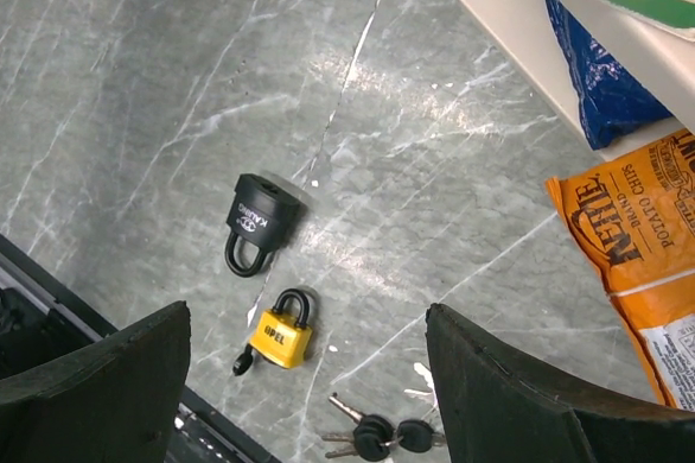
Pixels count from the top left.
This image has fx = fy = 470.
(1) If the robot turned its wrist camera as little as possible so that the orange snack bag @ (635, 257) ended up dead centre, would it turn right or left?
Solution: right
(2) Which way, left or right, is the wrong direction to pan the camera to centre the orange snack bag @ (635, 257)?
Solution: left
